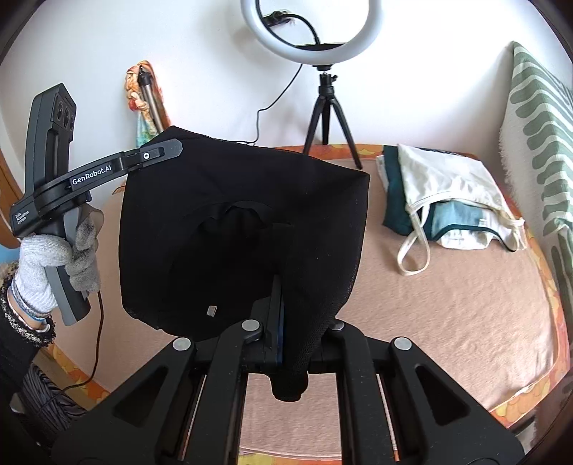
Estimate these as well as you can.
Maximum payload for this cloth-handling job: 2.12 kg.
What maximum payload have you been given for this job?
The maximum payload I've been given is 2.12 kg.

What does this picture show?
It shows a dark cloth being held up by gripper devices over a tan-topped table, with a ring light and more fabric behind it.

distance from pixel (247, 284) to the tripod at (322, 89)? Answer in a sentence.
Measured point to point, pixel (247, 284) and the tripod at (322, 89) are 37.4 centimetres apart.

which one is more distant the point at (447, 304) or pixel (460, 211)
Answer in a sentence.
Of the point at (447, 304) and pixel (460, 211), the more distant from the viewpoint is pixel (460, 211).

Give the depth of the tripod at (322, 89) relative to the camera. Answer in a sentence.
The tripod at (322, 89) appears at a camera distance of 35.6 centimetres.

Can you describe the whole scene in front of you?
A gloved hand at the left holds a black and silver gripper device, which is pinching a dark cloth above a table with a tan surface and a patterned border. Behind the cloth, a ring light stands on a small black tripod against a white wall, and folded white and teal fabric lies to the right. A green and white patterned fabric hangs at the right edge, and black gripper parts fill the bottom of the view.

